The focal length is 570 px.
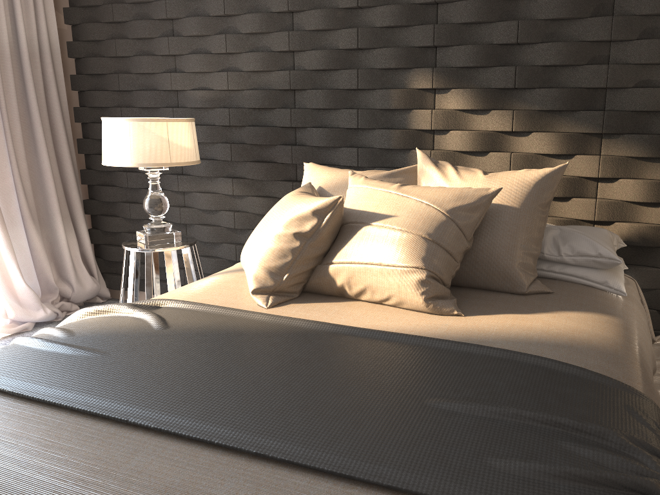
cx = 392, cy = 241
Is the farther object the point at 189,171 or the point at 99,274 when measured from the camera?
the point at 99,274

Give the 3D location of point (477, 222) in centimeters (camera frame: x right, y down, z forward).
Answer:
(30, -7, 201)

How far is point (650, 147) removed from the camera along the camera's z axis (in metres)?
2.48

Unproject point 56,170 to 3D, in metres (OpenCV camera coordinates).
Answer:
(-2.11, -0.45, 3.57)

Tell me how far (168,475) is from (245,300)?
955 mm

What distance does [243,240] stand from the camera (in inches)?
134

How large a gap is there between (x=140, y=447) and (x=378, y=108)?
2122 millimetres

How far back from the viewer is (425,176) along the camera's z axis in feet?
7.65

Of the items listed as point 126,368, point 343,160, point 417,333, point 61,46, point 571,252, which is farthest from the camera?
point 61,46

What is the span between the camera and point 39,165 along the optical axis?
344 centimetres

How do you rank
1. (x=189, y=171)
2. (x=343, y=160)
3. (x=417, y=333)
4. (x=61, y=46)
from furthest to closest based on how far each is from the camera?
1. (x=61, y=46)
2. (x=189, y=171)
3. (x=343, y=160)
4. (x=417, y=333)

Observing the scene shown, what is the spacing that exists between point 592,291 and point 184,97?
2536mm

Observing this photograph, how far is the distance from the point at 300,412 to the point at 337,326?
0.46 metres

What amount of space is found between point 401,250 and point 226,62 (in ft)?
6.36

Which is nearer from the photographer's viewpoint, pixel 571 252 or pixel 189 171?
pixel 571 252

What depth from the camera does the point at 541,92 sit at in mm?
2612

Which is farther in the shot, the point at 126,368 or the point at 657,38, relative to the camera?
the point at 657,38

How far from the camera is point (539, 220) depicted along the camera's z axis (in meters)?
2.16

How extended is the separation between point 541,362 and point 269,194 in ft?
7.18

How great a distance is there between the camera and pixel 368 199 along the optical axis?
6.77ft

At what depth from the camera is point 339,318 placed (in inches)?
72.2

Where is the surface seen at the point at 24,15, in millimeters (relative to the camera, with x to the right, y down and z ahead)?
(-2197, -1356, 3391)

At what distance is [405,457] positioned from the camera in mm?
1079
